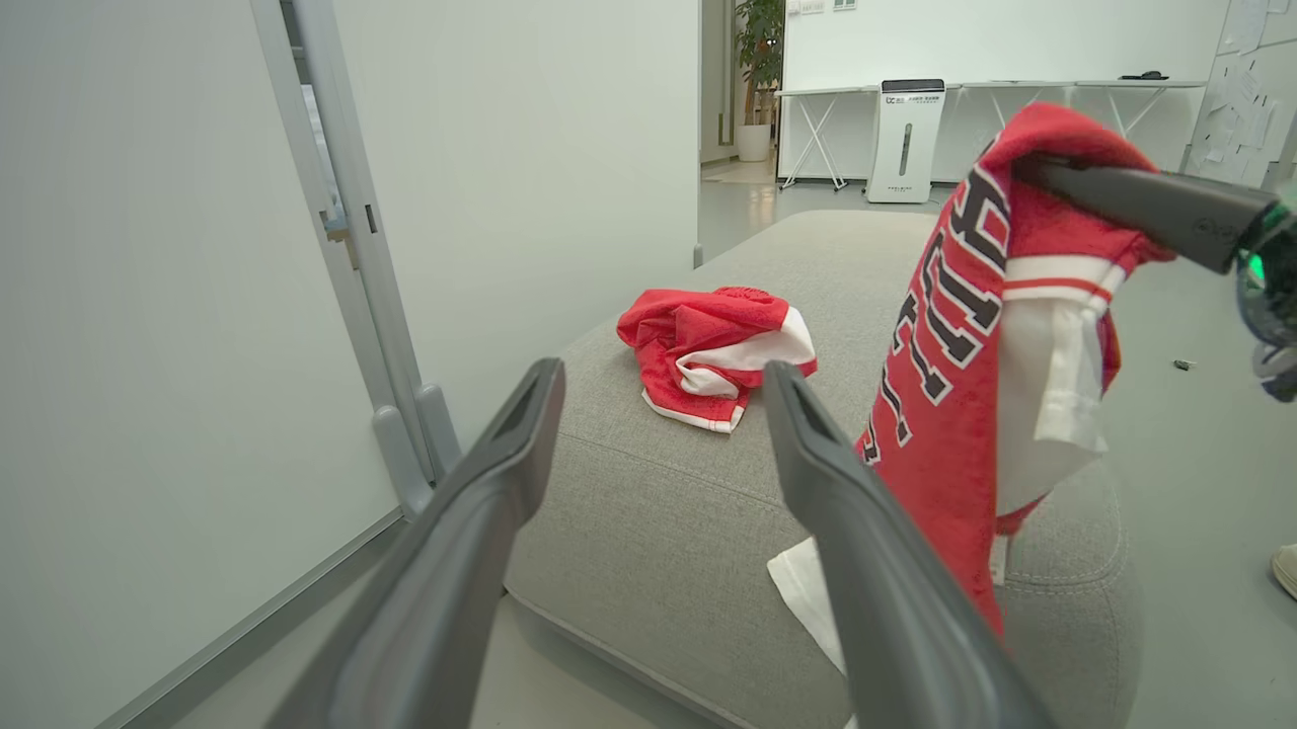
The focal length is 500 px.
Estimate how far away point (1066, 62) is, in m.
2.129
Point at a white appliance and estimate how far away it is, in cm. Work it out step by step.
Location: (912, 99)
Endpoints: (875, 137), (935, 145)
Size in pixels = sqrt((935 - 875)^2 + (145 - 137)^2) = 61 px
Actual size ≈ 28.7 cm
Distance from the camera = focal length * actual size / size in pixels = 500 * 28.7 / 61 = 235.2 cm
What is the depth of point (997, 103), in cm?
236.5
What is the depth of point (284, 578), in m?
0.576
